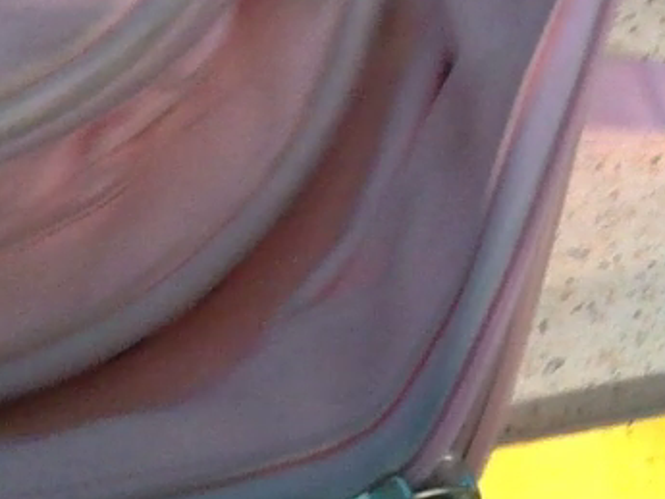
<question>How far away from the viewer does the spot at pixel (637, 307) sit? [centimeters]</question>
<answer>Roughly 22.9 cm.</answer>
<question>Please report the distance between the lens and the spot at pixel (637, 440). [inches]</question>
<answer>Roughly 8.0 in.</answer>
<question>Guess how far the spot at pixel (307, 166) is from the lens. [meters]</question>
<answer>Roughly 0.137 m.</answer>
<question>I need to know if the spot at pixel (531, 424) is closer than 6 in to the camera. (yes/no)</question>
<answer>No.</answer>
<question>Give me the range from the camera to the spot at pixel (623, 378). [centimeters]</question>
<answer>Roughly 22.3 cm.</answer>
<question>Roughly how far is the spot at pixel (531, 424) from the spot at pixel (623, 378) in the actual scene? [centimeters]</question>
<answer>Roughly 3.5 cm.</answer>
